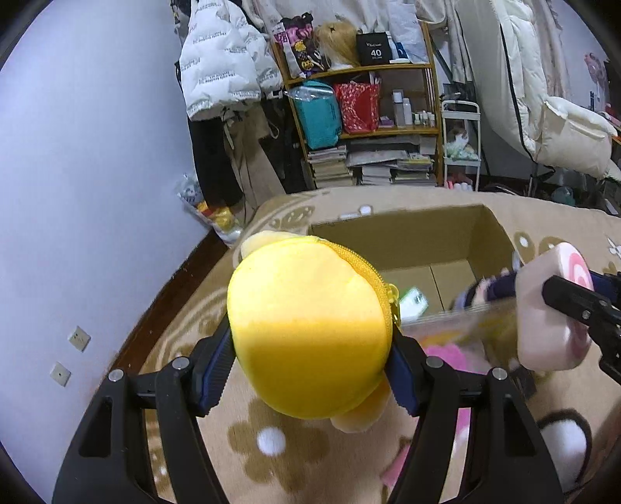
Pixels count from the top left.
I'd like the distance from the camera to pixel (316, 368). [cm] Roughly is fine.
9

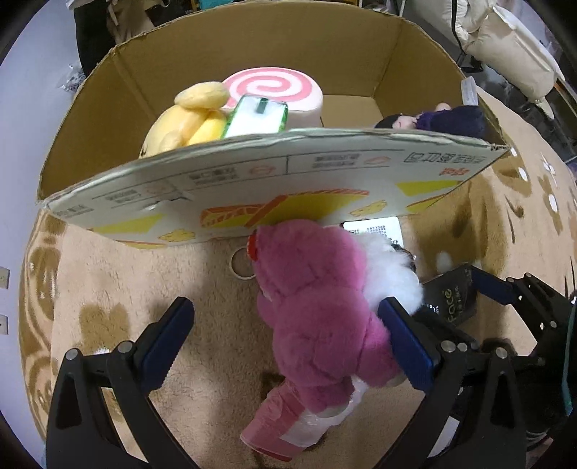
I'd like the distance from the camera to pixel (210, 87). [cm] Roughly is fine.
9

